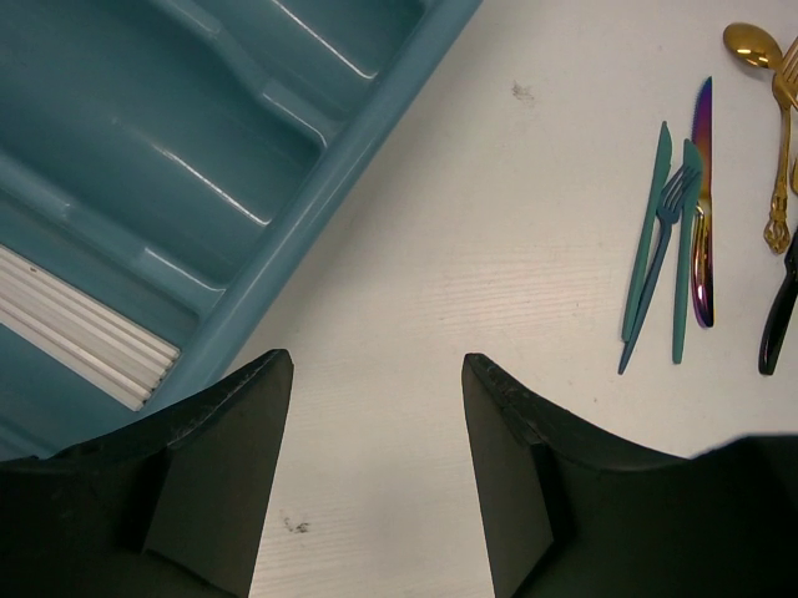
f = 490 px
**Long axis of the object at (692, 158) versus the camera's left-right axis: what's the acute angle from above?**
about 82 deg

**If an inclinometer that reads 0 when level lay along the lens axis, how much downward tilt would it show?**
about 76 deg

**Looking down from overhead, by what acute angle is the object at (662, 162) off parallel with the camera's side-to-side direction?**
about 74 deg

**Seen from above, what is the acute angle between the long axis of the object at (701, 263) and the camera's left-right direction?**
about 87 deg

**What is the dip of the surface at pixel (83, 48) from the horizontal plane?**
about 19 deg

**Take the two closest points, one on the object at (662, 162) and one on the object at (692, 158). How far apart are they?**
about 1.2 cm

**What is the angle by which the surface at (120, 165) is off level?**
about 2 deg

